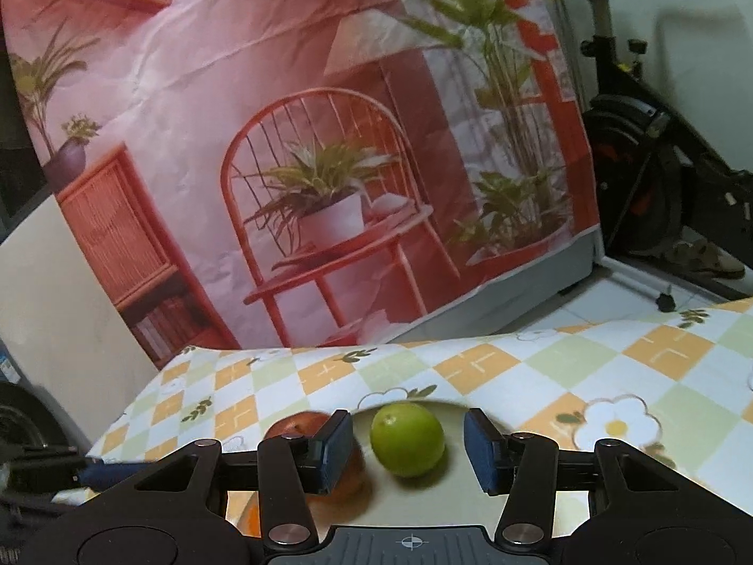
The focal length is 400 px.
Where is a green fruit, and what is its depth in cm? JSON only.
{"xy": [406, 436], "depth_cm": 22.5}
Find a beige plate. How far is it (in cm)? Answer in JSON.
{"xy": [447, 496], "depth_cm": 21.7}
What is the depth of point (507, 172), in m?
0.900
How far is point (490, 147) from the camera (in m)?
0.861
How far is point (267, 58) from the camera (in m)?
0.620
